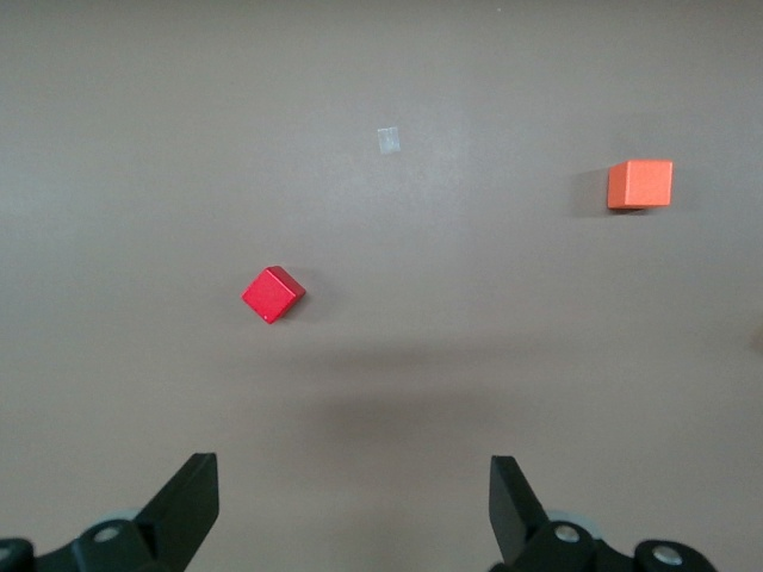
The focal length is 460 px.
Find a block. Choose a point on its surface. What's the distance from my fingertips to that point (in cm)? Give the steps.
Where the fingertips would meet: pixel (356, 465), depth ~ 16.4 cm
Block: pixel (274, 291), depth ~ 52.6 cm
Ahead = object depth - fingertip depth = 52.6 - 16.4 = 36.2 cm
Right of the fingertips ~ -11.5 cm
Down from the fingertips ~ -6.2 cm
Total distance = sqrt(ahead**2 + right**2 + down**2) = sqrt(36.2**2 + (-11.5)**2 + (-6.2)**2) = 38.5 cm
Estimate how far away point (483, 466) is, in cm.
59.2
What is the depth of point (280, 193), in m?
0.566
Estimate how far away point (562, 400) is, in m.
0.580
